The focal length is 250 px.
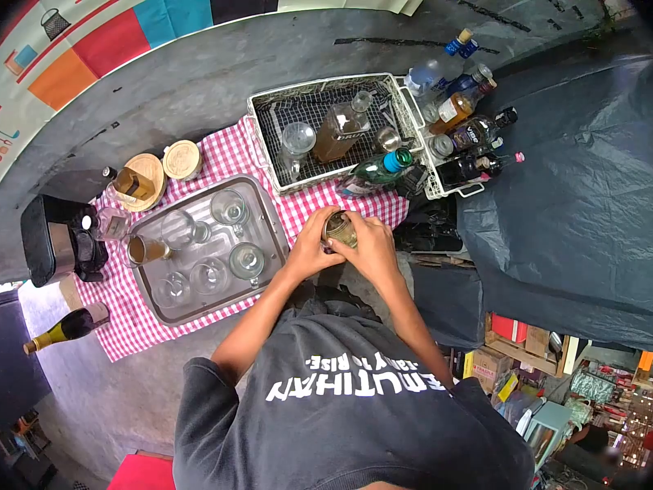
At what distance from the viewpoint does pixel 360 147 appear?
656 millimetres

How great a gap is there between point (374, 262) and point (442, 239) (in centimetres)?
75.3

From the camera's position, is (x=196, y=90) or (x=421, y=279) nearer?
(x=196, y=90)

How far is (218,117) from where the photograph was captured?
548mm

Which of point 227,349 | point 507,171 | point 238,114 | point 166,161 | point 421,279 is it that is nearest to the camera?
point 227,349

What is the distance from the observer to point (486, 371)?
0.928 meters

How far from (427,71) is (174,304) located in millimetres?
896

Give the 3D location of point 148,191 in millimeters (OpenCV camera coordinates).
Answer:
(-436, -132, 494)

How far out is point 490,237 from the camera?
2.460 ft

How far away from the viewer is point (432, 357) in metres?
0.366

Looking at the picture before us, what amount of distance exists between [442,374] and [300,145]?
503 mm

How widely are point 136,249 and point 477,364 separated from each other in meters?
1.414

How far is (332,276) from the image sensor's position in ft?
4.382

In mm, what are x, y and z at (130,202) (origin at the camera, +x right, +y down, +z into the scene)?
(-509, -110, 501)

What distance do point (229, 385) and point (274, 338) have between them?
0.106m

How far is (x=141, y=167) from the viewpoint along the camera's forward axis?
1.663 ft

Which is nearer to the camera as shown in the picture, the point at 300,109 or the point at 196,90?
the point at 196,90

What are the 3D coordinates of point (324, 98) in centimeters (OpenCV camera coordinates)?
(-0.5, -39.7, 60.1)

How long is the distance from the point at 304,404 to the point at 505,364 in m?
1.049

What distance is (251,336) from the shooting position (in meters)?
0.399

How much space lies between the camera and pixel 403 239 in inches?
47.70

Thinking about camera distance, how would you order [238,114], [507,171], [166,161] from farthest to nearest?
1. [507,171]
2. [238,114]
3. [166,161]

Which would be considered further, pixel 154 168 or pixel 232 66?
pixel 154 168
